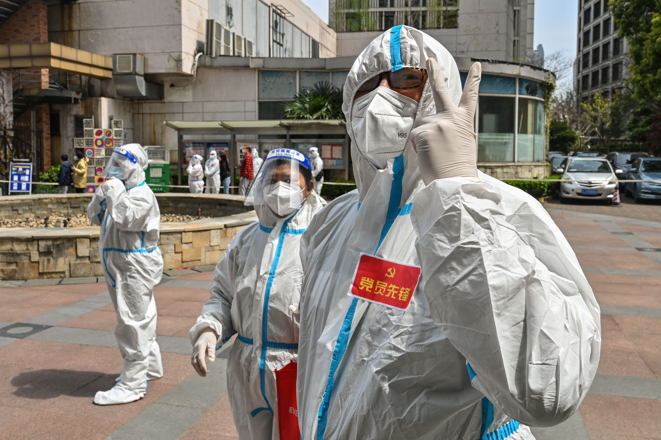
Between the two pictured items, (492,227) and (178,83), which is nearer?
(492,227)

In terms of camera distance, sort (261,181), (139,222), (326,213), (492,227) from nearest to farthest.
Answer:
(492,227), (326,213), (261,181), (139,222)

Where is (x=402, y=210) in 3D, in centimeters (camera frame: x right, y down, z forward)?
(20, -3, 156)

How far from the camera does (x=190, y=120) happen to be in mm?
23641

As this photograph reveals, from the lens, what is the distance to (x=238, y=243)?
2.99 metres

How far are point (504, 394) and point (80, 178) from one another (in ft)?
61.8

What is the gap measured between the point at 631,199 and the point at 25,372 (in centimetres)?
2189

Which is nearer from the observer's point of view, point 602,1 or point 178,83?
point 178,83

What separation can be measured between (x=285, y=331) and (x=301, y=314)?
0.95m

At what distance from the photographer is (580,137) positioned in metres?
50.8

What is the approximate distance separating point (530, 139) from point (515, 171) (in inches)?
72.2

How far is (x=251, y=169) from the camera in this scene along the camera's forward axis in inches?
687

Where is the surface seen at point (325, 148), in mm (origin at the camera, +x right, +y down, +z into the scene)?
(-191, -2612, 20891)

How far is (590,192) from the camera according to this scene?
63.2 ft

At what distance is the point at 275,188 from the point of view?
3.10 m

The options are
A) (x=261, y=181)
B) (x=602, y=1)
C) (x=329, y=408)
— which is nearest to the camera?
(x=329, y=408)

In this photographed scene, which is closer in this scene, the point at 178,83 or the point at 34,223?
the point at 34,223

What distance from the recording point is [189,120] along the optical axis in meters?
23.6

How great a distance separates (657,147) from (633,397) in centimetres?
3729

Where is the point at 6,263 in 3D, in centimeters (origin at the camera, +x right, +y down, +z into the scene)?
(-474, 64, 831)

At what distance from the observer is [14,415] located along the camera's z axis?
4066 mm

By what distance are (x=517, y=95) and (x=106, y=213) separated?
68.6 feet

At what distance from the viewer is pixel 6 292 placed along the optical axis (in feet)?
25.6
